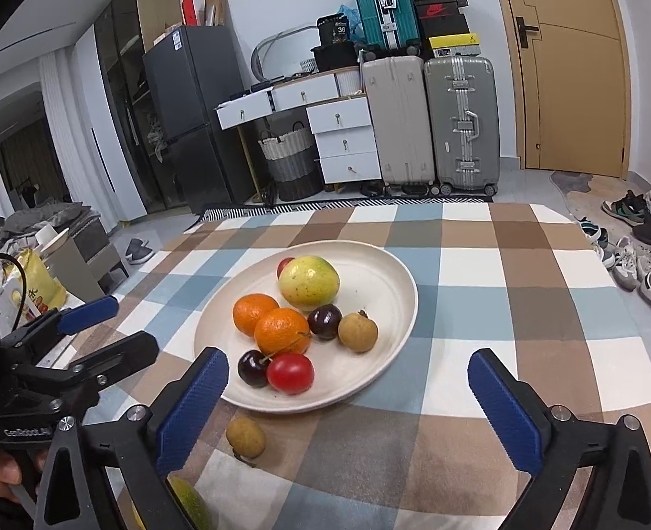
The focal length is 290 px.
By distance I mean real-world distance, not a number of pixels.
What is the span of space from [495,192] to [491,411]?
168.1cm

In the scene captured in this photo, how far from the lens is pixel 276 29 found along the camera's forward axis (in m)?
1.646

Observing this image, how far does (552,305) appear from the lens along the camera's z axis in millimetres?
204

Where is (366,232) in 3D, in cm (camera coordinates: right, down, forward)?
(5.5, -4.3, 39.1)

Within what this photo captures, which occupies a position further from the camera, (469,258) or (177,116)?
(177,116)

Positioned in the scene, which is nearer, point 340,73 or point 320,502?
point 320,502

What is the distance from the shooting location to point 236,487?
0.498 ft

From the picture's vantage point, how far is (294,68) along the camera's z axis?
1.799 meters

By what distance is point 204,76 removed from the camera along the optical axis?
1.687 meters

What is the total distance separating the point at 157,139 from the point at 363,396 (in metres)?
2.880

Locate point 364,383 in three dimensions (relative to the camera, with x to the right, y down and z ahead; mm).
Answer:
(24, 75, 174)

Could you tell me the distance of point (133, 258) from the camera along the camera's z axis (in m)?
1.918

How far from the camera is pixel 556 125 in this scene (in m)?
1.384

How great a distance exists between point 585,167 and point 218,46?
293.0 centimetres

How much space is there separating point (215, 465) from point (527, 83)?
227.5 cm

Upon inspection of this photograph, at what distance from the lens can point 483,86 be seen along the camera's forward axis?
1.100 m

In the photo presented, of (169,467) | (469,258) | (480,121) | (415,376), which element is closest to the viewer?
(169,467)

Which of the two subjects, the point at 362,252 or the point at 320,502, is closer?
the point at 320,502

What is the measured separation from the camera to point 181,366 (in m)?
0.263

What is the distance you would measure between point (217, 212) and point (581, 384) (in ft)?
7.677

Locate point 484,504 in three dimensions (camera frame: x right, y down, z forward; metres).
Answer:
(0.087, 0.137, 0.105)

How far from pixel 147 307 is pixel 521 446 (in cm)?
45.5

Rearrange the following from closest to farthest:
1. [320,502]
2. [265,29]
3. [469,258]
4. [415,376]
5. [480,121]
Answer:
[320,502]
[415,376]
[469,258]
[480,121]
[265,29]
